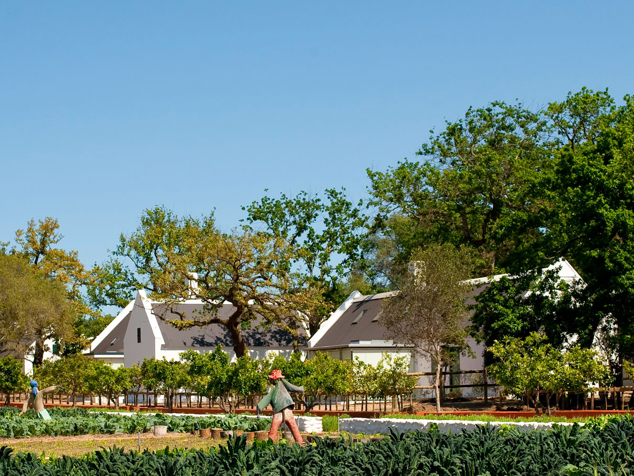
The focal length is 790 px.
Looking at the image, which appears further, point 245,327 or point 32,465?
point 245,327

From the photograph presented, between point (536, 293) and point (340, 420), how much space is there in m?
13.6

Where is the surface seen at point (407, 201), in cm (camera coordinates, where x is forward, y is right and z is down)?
(4420, 503, -204)

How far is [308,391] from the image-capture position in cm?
2827

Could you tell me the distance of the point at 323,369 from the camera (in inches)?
1115

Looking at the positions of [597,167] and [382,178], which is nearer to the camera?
[597,167]

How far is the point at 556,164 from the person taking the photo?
30620mm

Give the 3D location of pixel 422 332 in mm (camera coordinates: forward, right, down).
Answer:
(31154, 4155, 3718)

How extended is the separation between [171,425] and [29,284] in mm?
26355

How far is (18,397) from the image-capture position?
150 feet

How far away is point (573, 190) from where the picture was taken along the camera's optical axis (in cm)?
2824

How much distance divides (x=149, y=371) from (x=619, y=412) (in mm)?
20840

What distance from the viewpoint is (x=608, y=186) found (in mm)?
27327

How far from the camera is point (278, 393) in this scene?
52.6ft

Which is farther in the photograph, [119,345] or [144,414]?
[119,345]

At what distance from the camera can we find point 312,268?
5048 centimetres

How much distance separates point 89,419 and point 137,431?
1443 mm

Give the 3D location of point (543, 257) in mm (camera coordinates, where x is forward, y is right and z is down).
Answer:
(30926, 8779, 772)

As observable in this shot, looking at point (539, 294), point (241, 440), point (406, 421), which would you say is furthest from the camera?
point (539, 294)

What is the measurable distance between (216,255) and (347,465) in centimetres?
3356

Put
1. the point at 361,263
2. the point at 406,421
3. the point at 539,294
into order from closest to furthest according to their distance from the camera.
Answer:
the point at 406,421 < the point at 539,294 < the point at 361,263

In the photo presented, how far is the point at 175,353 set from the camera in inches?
1872

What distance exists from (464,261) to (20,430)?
71.9 ft
